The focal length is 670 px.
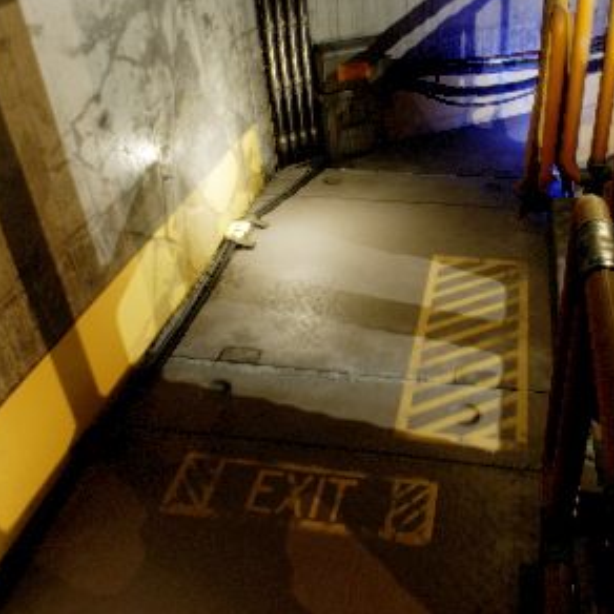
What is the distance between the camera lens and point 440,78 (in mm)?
4864

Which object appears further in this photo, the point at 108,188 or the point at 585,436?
the point at 108,188

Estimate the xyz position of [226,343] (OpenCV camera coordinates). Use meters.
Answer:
(-0.36, 0.15, 3.38)

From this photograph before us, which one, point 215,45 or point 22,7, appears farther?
point 215,45

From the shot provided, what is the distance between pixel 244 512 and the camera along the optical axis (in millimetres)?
2633

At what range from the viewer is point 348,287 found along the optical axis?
3.63 metres

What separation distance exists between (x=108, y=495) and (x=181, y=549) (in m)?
0.41

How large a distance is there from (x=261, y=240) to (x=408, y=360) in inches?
53.6

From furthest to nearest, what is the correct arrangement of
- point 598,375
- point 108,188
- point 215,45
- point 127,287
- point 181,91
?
point 215,45
point 181,91
point 127,287
point 108,188
point 598,375

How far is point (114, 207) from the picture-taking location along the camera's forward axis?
9.85ft

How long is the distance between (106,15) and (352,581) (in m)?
2.32

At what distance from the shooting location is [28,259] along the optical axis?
2.55 m

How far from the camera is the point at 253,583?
2.42m

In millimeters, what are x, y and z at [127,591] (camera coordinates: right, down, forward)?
(-557, 902, 2465)

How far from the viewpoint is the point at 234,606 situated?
2.36 m

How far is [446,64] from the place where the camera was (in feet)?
15.8

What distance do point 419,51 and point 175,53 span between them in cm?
211

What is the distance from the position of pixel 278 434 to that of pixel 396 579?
79 cm

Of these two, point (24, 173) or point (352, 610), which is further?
point (24, 173)

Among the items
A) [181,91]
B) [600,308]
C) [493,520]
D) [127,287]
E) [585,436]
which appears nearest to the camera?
[600,308]

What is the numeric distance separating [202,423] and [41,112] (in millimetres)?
1374

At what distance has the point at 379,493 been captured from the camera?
2.61 meters

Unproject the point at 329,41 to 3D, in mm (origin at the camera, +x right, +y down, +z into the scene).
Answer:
(155, -1831, 4441)
